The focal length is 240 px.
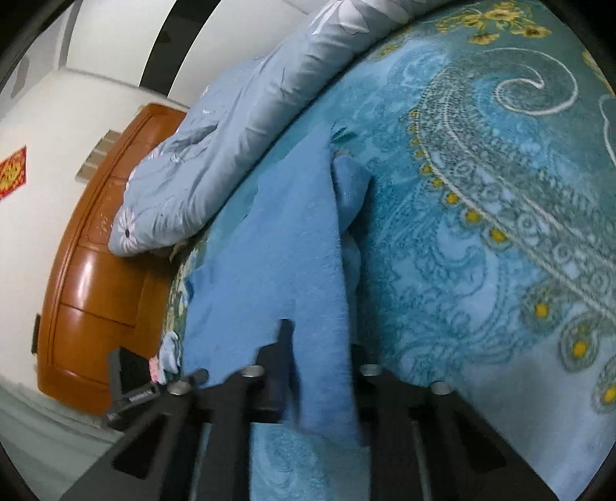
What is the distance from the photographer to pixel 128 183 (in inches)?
27.54

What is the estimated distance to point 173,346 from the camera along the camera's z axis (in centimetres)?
49.2

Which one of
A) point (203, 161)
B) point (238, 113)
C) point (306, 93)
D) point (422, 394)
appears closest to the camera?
point (422, 394)

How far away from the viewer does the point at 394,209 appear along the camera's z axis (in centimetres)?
13.3

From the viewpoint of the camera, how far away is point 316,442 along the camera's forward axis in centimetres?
11.7

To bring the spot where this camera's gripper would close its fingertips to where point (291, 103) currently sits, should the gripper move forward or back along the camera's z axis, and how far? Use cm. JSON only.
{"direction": "forward", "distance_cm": 16.1}

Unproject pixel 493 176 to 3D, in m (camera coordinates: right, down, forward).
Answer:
(0.092, -0.044, 0.084)

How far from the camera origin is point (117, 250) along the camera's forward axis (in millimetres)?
688

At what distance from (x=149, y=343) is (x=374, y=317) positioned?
0.99 metres

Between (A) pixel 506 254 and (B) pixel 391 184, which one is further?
(B) pixel 391 184

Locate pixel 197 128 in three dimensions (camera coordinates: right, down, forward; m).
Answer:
(-0.393, -0.492, 0.680)

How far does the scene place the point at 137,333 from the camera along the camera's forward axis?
0.75 m

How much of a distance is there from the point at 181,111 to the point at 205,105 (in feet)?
2.24

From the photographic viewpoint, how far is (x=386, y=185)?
0.14 m

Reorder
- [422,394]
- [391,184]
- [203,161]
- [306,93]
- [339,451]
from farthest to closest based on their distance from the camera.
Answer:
[203,161] → [306,93] → [391,184] → [339,451] → [422,394]

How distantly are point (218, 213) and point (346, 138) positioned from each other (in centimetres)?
40.6

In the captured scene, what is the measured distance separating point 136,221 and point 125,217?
79mm

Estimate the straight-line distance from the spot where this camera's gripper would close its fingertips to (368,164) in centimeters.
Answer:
12.5

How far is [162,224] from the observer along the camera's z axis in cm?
59.9

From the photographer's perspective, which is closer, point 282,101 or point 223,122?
point 282,101

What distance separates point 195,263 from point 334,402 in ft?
1.96

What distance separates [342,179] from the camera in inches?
5.27

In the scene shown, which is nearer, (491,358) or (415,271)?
(491,358)

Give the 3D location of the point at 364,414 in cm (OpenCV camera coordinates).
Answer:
(1.9, 5.0, 6.6)

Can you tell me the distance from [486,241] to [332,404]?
0.09m

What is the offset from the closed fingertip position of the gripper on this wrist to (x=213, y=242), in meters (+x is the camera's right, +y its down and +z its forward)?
(-0.200, -0.084, 0.348)

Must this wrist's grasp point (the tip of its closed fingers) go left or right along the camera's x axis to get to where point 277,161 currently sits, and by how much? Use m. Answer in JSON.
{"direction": "left", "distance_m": 0.045}
